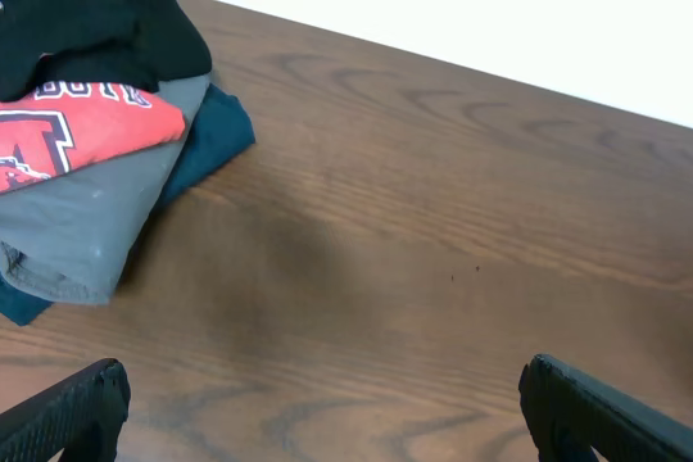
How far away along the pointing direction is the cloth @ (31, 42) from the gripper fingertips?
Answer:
Approx. 24.7 centimetres.
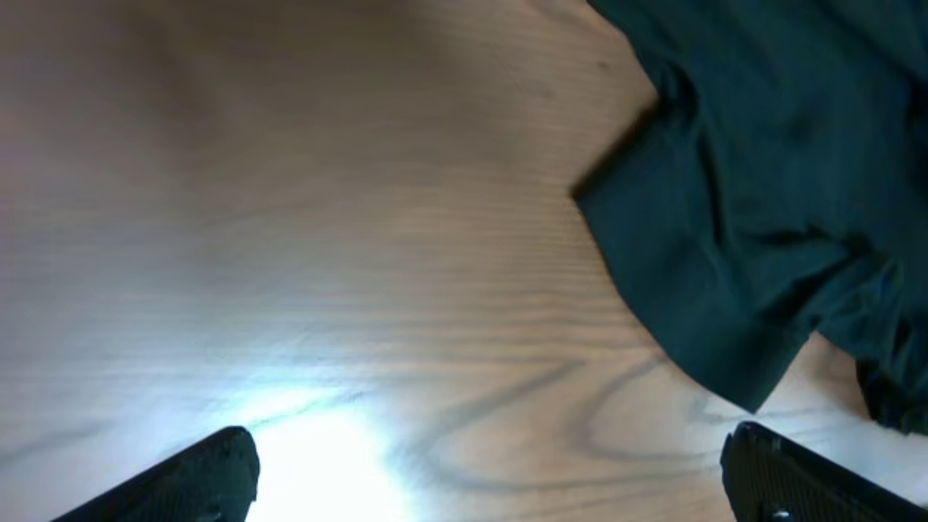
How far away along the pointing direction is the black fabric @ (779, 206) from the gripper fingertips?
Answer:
Approx. 25.7 centimetres.
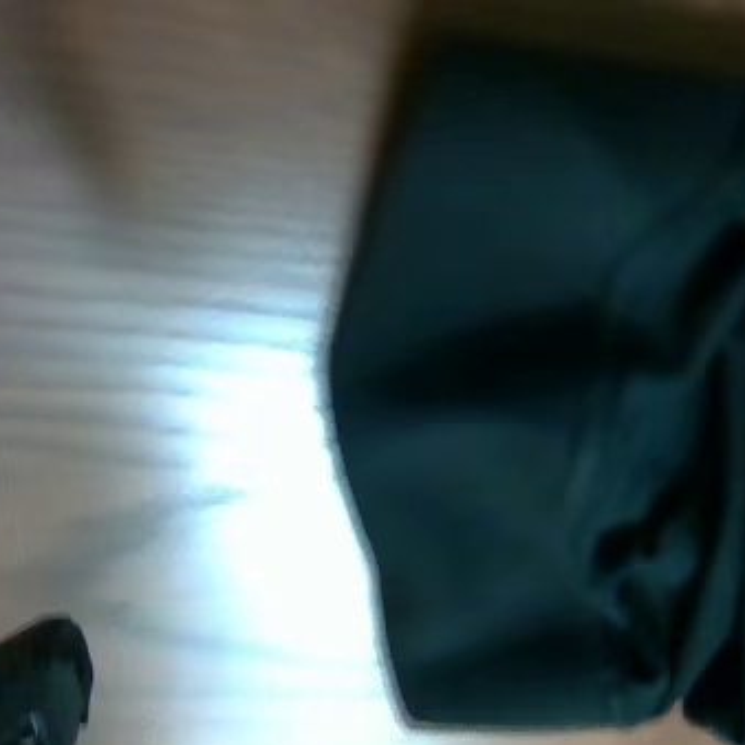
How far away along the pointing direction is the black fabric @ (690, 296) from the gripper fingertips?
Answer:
Approx. 9.8 centimetres.
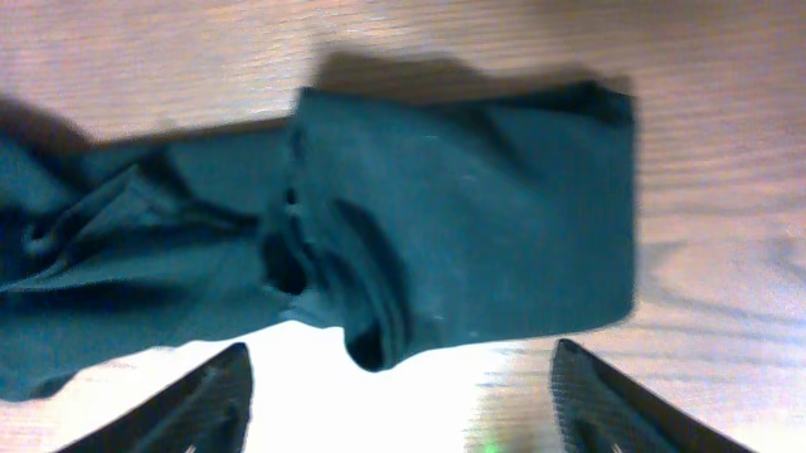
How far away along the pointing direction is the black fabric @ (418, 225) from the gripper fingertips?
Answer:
Approx. 10.5 centimetres.
